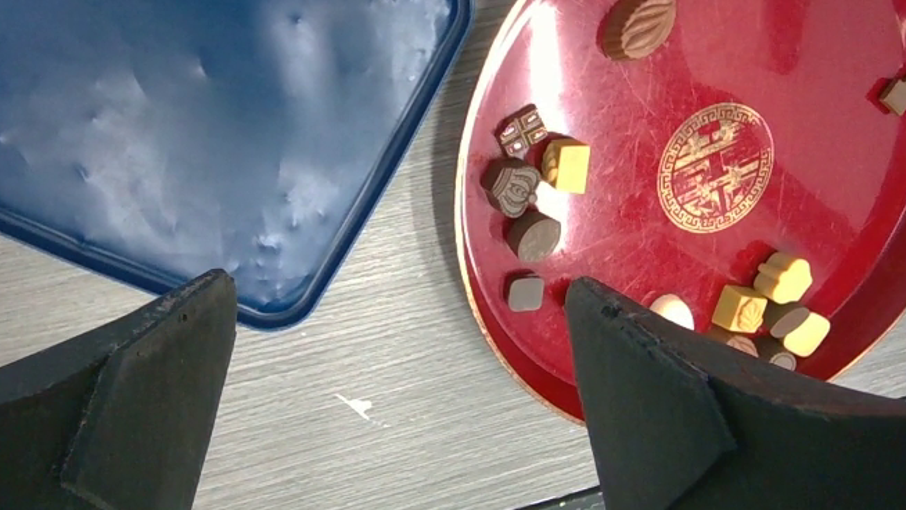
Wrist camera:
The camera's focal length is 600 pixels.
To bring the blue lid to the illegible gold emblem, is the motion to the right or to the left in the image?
right
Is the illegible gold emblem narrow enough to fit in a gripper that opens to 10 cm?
Yes
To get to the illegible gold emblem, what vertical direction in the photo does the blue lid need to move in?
down
